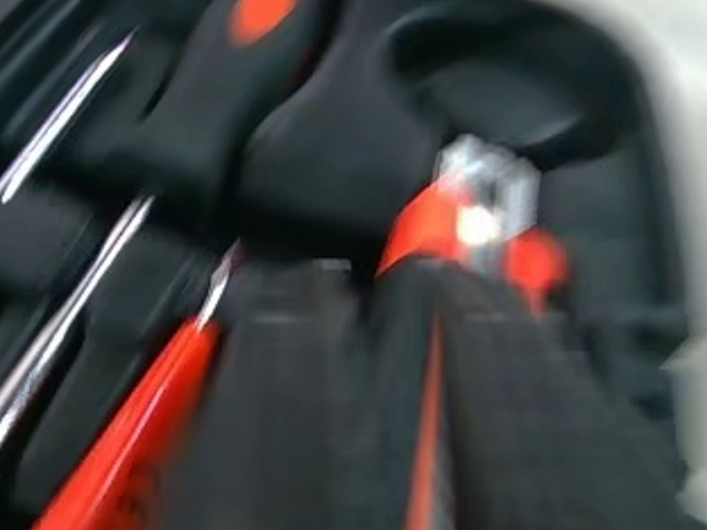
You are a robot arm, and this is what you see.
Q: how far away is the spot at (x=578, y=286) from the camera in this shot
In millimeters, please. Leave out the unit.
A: 148
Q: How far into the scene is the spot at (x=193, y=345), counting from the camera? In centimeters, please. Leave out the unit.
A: 13.1
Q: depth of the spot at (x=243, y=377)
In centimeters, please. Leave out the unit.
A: 8.0
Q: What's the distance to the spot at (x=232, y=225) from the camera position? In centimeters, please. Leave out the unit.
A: 17.2
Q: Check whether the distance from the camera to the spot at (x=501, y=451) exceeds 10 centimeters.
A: no
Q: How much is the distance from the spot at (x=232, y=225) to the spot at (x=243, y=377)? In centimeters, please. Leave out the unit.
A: 9.5
